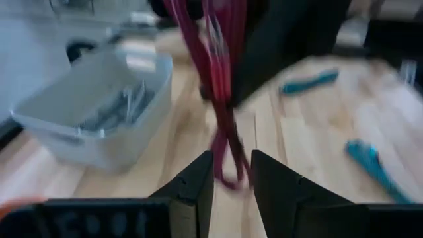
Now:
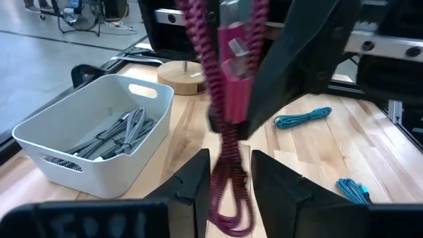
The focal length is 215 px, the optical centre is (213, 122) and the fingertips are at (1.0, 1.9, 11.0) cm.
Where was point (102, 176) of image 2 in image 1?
[107, 152]
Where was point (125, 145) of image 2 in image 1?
[128, 119]
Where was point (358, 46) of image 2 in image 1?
out of view
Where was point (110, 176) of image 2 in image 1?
[115, 150]
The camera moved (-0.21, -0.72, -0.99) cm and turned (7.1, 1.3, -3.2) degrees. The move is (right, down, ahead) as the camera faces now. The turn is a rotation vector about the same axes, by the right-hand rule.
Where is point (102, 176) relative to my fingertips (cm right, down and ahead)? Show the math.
Match in image 1: (107, 152)
Lens distortion: small
With the camera's turn undone = (107, 152) rotated by (-7.1, -1.3, 3.2) degrees = (96, 174)
Disparity in x = 96 - 102 = -6 px, too small to triangulate
Estimated depth ≈ 25.4 cm
Right of the camera = (x - centre x) * depth / focal length = (102 - 213) * 25.4 / 215 = -13.1 cm
Down from the camera = (y - centre y) * depth / focal length = (176 - 122) * 25.4 / 215 = 6.4 cm
Offset = (right, down, depth) - fingertips = (-13.1, 6.4, 25.4) - (1.0, 1.9, 11.0) = (-14.1, 4.5, 14.4) cm
Would the fingertips close on that exact spot? no
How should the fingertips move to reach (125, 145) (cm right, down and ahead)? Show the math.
Match in image 1: (128, 119)
Lens distortion: small
With the camera's turn undone = (128, 119) rotated by (-7.1, -1.3, 3.2) degrees = (121, 141)
Disparity in x = 121 - 125 = -4 px, too small to triangulate
Estimated depth ≈ 33.4 cm
Right of the camera = (x - centre x) * depth / focal length = (125 - 213) * 33.4 / 215 = -13.7 cm
Down from the camera = (y - centre y) * depth / focal length = (145 - 122) * 33.4 / 215 = 3.6 cm
Offset = (right, down, depth) - fingertips = (-13.7, 3.6, 33.4) - (1.0, 1.9, 11.0) = (-14.7, 1.7, 22.4) cm
Would the fingertips close on that exact spot? no
